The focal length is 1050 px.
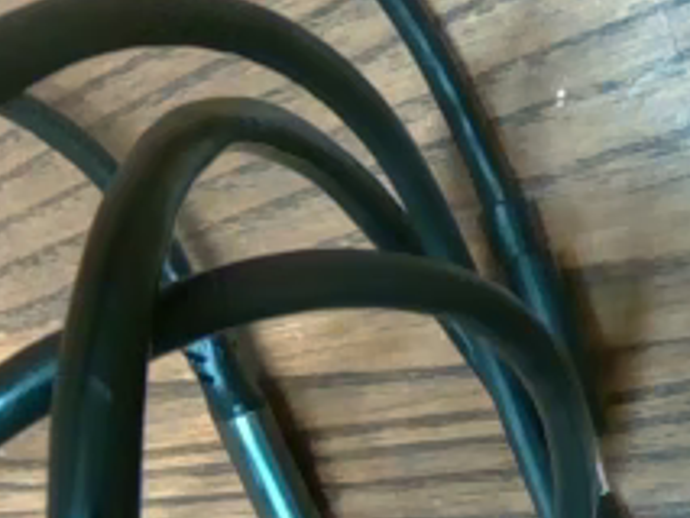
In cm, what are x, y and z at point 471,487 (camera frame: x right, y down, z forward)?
(1.7, 3.1, 13.9)

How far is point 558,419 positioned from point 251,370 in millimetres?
57

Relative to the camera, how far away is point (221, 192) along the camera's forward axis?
15.3 centimetres

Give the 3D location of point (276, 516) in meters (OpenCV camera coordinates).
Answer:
(-0.009, 0.037, 0.149)

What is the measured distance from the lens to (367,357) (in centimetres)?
14.5

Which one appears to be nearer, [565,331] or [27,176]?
[565,331]

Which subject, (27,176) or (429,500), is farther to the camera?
(27,176)

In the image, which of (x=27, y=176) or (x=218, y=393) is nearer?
(x=218, y=393)

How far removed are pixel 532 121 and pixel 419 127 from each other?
0.015 m

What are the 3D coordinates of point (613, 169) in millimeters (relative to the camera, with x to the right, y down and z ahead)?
(32, -10, 123)

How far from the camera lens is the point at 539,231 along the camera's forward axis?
12.7 cm

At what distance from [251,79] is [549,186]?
0.148ft

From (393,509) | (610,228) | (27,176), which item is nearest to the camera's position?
(610,228)

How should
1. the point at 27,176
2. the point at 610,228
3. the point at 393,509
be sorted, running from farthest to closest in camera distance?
the point at 27,176, the point at 393,509, the point at 610,228

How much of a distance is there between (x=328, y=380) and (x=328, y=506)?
19 millimetres

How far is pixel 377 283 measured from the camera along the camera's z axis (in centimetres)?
8.8

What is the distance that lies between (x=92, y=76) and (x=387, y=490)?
2.97 inches

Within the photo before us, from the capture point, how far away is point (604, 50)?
12.1cm

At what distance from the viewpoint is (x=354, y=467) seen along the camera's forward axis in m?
0.149

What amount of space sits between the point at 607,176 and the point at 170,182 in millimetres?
62

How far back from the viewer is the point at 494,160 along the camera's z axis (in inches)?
5.06

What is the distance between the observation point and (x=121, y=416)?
0.068 meters

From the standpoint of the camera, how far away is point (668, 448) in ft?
0.407
